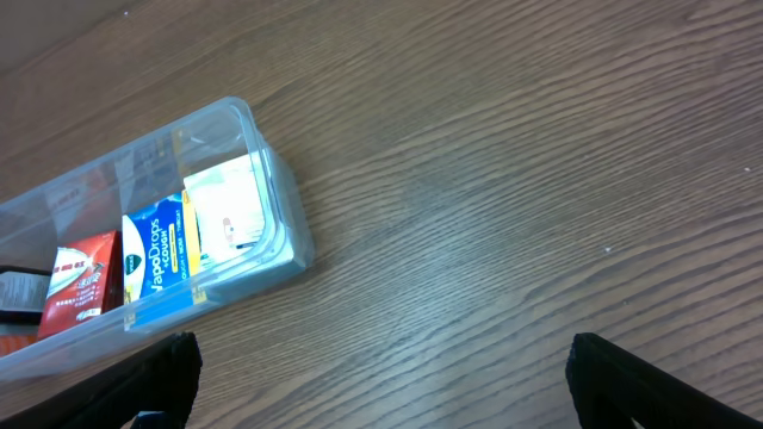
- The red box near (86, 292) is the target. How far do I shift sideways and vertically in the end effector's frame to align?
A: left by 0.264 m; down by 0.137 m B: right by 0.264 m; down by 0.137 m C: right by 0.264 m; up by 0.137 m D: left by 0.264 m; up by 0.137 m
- A
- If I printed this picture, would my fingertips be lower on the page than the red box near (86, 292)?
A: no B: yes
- B
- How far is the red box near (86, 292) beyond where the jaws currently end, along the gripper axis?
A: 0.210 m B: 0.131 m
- A
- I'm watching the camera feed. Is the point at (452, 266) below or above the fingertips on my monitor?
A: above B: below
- A
